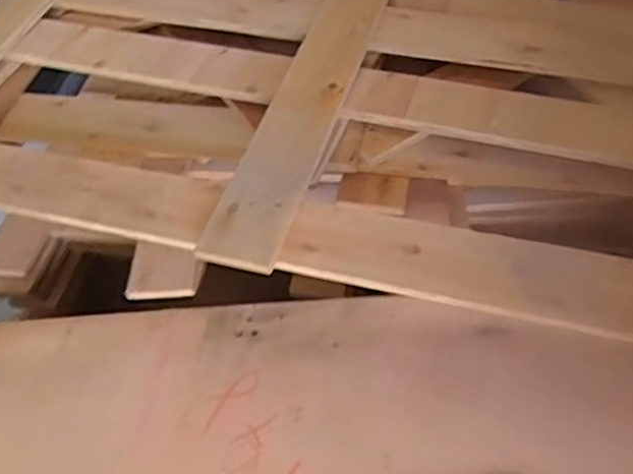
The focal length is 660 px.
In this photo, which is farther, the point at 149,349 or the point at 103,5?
the point at 103,5

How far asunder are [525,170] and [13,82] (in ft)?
2.265

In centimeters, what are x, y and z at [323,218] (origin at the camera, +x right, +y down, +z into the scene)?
(0.8, -2.2, 68.8)

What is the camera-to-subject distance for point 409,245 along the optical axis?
0.636 meters

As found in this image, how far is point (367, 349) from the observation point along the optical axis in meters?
0.771

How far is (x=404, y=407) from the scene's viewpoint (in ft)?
2.358

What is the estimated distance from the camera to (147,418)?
2.610ft

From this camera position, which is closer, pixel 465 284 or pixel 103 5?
pixel 465 284

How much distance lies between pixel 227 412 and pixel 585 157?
1.606ft

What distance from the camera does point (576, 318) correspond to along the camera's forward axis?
1.913 ft

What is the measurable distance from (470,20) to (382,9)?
0.120 m

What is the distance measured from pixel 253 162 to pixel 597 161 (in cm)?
37.4

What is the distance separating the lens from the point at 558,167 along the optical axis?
71.2 centimetres

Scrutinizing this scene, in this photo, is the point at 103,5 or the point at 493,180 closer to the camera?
the point at 493,180

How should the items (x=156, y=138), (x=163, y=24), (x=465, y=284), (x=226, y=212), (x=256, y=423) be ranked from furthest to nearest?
(x=163, y=24)
(x=156, y=138)
(x=256, y=423)
(x=226, y=212)
(x=465, y=284)

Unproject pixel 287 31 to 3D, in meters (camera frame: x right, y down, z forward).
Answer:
(-0.039, -0.279, 0.865)

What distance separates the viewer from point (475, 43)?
0.809 metres

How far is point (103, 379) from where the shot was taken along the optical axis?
84.1 centimetres

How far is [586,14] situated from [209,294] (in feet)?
2.128

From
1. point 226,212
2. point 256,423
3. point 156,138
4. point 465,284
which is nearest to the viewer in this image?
point 465,284

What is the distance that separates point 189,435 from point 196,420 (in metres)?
0.017

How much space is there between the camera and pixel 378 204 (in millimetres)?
752

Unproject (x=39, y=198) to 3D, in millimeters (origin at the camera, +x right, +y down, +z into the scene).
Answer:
(-302, -45, 744)
